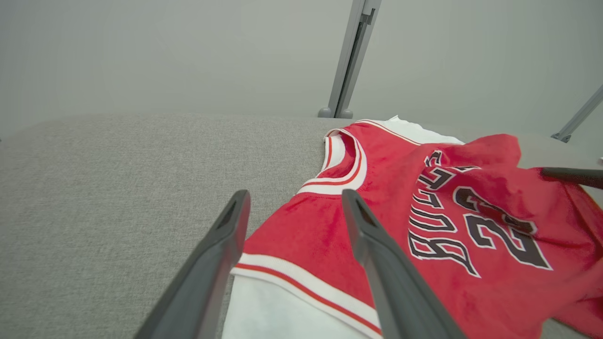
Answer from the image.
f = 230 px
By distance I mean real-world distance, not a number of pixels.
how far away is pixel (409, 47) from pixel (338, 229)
My estimate is 64cm.
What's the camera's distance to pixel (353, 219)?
It's about 9cm away.
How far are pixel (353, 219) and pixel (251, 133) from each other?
Looks like 25cm.
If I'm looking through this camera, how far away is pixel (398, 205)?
Around 20cm.
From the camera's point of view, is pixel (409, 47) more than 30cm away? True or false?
true
